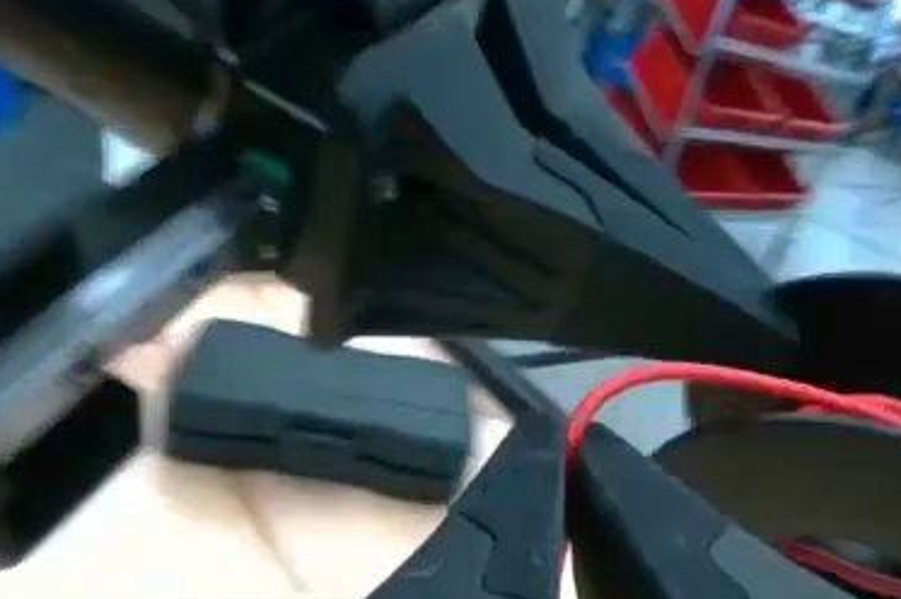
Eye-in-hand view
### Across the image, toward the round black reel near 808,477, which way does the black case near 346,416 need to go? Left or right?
right

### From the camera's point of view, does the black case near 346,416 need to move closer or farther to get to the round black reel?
closer

